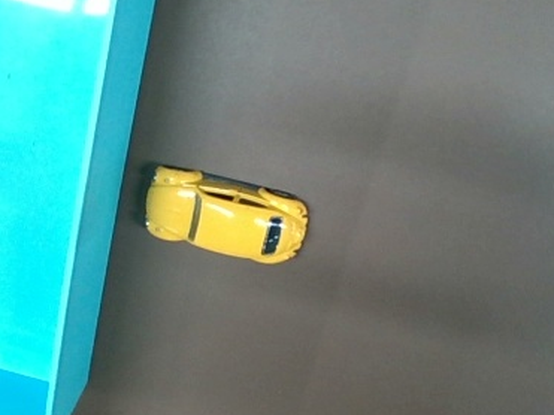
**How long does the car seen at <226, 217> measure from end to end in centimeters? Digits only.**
10.8

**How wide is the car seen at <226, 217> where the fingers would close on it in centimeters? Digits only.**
5.0

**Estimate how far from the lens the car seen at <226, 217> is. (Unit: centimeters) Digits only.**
36.3

